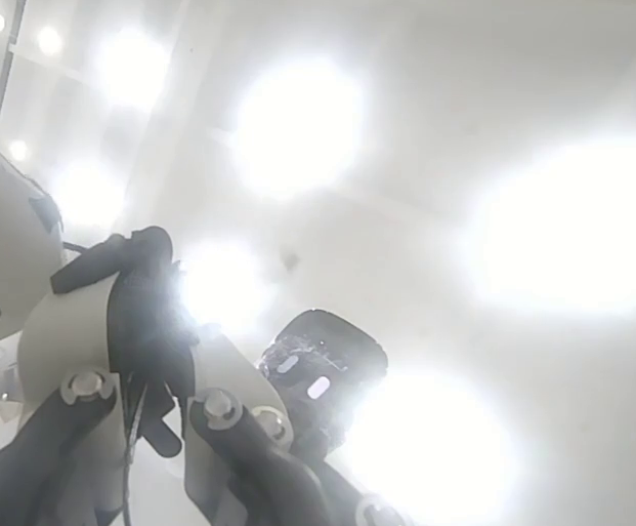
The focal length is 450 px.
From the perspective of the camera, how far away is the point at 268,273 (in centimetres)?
449.3

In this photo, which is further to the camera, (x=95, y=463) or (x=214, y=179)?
(x=214, y=179)

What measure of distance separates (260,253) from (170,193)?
127.3 centimetres

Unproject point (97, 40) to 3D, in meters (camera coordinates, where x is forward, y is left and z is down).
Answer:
(4.892, 2.510, -2.581)

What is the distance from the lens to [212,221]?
4.679 m

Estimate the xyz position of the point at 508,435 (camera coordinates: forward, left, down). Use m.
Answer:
(4.040, -1.313, 1.316)

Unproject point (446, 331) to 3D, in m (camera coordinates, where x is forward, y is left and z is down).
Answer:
(4.046, -0.889, 0.551)

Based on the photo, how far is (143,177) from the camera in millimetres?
4830

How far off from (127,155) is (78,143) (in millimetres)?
710

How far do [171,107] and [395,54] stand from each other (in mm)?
2197

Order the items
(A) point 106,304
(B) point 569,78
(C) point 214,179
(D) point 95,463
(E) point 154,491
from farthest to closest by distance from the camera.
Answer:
(C) point 214,179, (B) point 569,78, (E) point 154,491, (A) point 106,304, (D) point 95,463

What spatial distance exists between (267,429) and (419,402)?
13.914 feet

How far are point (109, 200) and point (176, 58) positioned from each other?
1.672 m

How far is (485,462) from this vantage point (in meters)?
4.056

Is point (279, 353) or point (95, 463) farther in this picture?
point (279, 353)

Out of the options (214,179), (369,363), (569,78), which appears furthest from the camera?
(214,179)

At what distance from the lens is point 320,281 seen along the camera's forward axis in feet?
14.176

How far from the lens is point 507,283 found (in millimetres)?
3934

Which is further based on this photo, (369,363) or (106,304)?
(369,363)

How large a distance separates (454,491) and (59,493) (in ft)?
14.771

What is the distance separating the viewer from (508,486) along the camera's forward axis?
4.036 meters

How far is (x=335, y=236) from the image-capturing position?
13.974 feet

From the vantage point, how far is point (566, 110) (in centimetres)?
373.1
